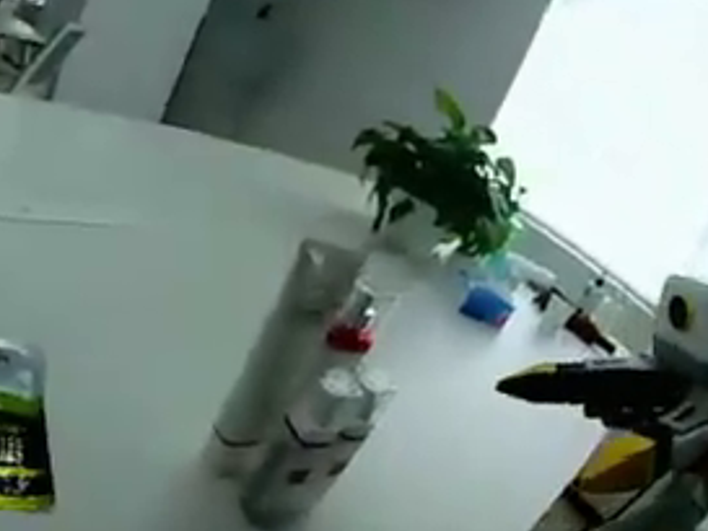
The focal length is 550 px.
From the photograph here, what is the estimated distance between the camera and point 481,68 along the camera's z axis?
9.040ft

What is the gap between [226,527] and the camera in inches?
12.76

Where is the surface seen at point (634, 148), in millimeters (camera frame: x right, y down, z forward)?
(1351, -559, 2324)

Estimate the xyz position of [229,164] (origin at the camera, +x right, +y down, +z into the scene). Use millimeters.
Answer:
(-277, -233, 1215)

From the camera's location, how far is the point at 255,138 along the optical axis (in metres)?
3.64

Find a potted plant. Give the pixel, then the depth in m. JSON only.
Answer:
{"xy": [442, 180], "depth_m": 1.149}

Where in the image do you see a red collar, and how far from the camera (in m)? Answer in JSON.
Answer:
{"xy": [351, 335], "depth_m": 0.366}

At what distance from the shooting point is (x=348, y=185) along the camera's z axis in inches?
66.27

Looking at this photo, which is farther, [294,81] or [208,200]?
[294,81]

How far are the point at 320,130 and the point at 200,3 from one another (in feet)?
3.50

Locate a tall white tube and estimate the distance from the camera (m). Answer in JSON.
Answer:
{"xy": [281, 345], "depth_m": 0.330}

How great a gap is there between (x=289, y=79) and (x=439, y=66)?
3.570ft

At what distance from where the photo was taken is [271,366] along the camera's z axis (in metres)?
0.34

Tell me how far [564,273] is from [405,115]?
123.0 centimetres

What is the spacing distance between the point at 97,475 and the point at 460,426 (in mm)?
438

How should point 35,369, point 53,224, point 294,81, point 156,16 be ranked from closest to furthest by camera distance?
point 35,369 < point 53,224 < point 156,16 < point 294,81

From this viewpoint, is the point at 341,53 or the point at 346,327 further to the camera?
the point at 341,53

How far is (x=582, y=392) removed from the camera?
0.35 metres

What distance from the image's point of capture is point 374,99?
312.3 cm

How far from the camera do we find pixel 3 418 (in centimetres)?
29.2
